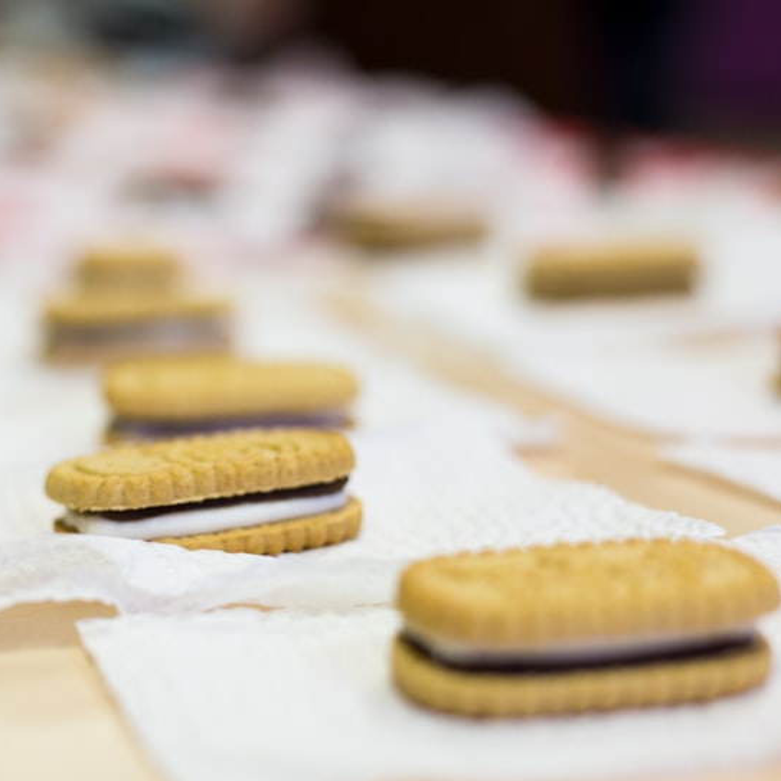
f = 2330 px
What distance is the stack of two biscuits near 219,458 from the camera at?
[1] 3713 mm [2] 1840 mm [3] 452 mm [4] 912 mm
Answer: [3] 452 mm
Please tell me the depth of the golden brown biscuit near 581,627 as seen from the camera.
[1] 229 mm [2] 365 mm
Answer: [2] 365 mm
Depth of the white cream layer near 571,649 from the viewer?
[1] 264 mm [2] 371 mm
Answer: [2] 371 mm
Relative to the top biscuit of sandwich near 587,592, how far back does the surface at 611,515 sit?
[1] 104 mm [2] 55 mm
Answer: [1] 104 mm
